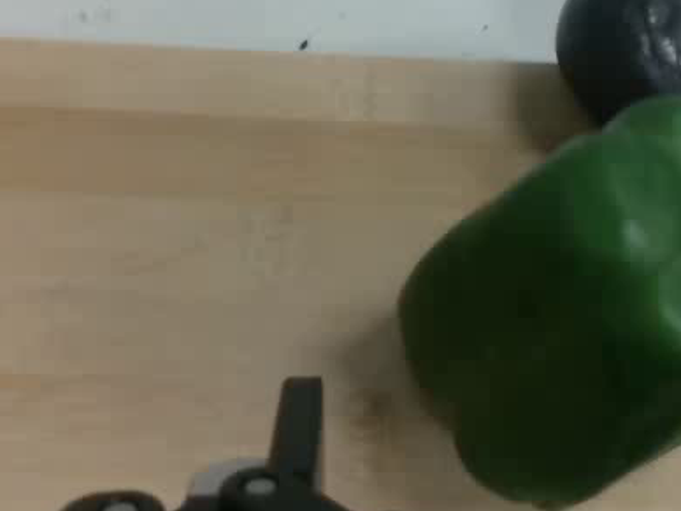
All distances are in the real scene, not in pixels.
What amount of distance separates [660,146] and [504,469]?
3.10 inches

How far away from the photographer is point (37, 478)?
261 millimetres

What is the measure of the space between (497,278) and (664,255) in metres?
0.035

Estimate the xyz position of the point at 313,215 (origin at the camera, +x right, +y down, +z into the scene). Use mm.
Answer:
(-7, -11, 278)

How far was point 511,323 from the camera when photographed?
0.207 meters

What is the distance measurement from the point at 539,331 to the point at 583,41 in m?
0.090

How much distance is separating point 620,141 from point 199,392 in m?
0.127

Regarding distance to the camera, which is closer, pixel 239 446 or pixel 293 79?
pixel 239 446

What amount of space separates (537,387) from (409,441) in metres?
0.063

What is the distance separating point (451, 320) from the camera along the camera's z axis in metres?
0.225

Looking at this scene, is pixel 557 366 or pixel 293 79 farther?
pixel 293 79

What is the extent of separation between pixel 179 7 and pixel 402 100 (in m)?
0.075

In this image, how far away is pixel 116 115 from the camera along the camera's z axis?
0.935 feet

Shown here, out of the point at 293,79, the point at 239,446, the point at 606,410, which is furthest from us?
the point at 293,79

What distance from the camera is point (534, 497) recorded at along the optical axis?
228mm

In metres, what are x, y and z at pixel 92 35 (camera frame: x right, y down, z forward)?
(-0.072, -0.064, 0.308)

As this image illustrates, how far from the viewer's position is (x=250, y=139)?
283 mm

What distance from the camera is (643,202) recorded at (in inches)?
7.25

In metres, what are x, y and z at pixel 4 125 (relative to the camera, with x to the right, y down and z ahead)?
(-0.089, -0.034, 0.284)

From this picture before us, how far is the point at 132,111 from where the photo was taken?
0.285 m

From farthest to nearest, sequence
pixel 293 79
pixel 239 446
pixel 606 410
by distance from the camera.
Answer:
pixel 293 79 > pixel 239 446 > pixel 606 410

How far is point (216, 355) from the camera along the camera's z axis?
0.268 metres

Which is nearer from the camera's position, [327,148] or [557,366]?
[557,366]
